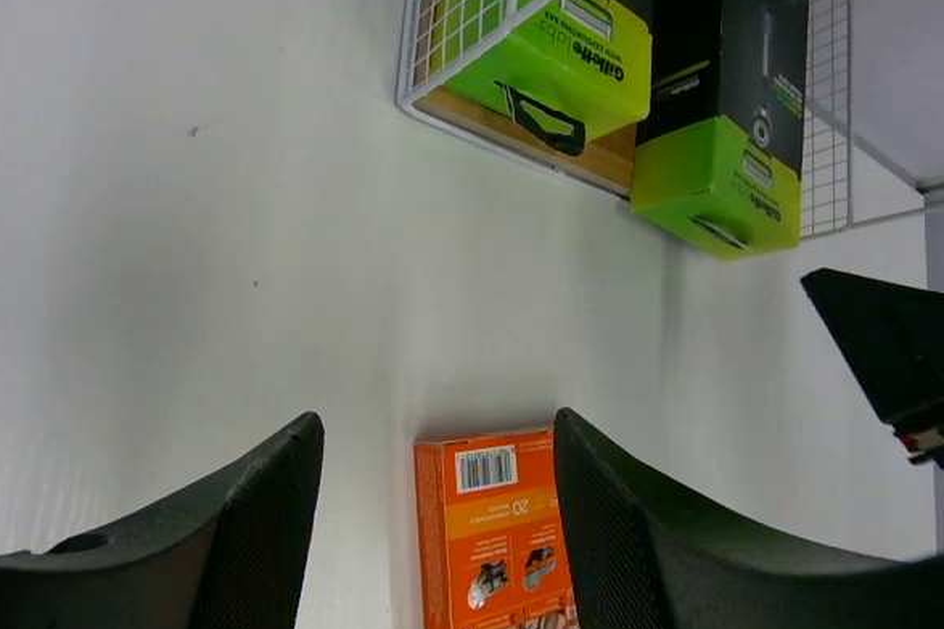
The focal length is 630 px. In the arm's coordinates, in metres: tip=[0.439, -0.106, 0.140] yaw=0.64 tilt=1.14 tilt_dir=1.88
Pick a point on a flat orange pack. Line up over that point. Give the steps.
Flat orange pack: pixel (502, 586)
Where the gripper would land: (251, 432)
Offset right in the picture ~ 0.114 m
Offset up in the picture ~ -0.070 m
Picture right, in the arm's axes = (cos(yaw), sin(yaw)) = (cos(0.64), sin(0.64)) = (0.802, 0.597)
Picture up, in the arm's axes = (-sin(yaw), cos(yaw)) = (-0.597, 0.802)
Move = offset right * picture right + offset up * picture up = 0.114 * (0.802, 0.597) + (-0.070) * (-0.597, 0.802) = (0.133, 0.012) m
Goal = tip + move = (0.439, -0.106) + (0.133, 0.012) = (0.572, -0.094) m
Length of the move = sqrt(0.133**2 + 0.012**2) = 0.134 m
Lined up to begin with (within 0.02 m)? 0.134 >= 0.02, so no
